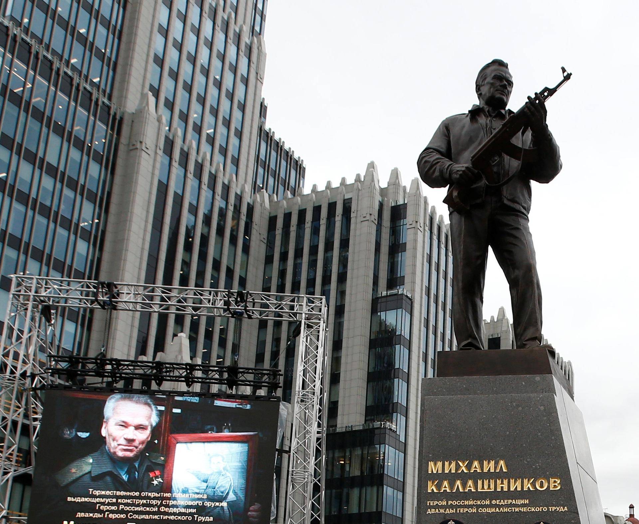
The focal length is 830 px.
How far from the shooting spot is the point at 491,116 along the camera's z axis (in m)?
7.38

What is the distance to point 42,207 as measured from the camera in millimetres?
48000

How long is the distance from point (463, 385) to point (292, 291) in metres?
61.0

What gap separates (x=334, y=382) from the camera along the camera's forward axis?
201ft

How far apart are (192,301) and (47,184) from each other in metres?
11.0

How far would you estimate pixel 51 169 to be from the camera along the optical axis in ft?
161

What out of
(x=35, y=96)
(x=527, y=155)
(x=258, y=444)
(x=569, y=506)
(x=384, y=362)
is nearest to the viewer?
(x=569, y=506)

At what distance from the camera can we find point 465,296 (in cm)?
705

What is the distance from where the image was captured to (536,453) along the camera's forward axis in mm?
5852

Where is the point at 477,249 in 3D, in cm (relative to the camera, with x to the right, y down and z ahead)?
(135, -11, 708)

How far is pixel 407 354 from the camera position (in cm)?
6097

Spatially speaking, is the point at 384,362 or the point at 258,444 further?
the point at 384,362

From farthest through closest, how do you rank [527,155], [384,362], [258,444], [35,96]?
[384,362] > [35,96] > [258,444] > [527,155]

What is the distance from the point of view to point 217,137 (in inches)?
2584

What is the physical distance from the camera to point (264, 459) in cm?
2461

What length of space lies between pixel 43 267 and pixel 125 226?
722cm

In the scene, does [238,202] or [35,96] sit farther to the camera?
[238,202]

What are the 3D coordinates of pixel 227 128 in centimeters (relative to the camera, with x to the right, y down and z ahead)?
(-748, -1082, 6756)

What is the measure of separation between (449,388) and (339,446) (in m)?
53.5

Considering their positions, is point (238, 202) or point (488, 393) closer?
point (488, 393)

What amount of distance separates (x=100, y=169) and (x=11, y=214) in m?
8.96

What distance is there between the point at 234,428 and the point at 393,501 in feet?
111

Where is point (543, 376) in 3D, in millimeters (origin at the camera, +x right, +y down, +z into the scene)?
(1676, 856, 6215)
